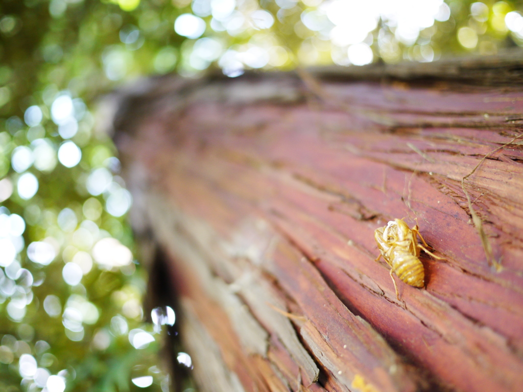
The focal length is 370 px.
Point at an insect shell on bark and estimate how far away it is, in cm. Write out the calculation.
Position in the image: (401, 252)
Edges: (388, 222), (415, 286)
Size in pixels = √((415 - 388)² + (286 - 222)²) = 69 px
True size ≈ 2.5 cm
Depth = focal length · true size / size in pixels = 370 · 2.5 / 69 = 13.4 cm
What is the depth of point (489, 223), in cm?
12.6
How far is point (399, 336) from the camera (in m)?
0.128
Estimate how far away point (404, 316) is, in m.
0.130
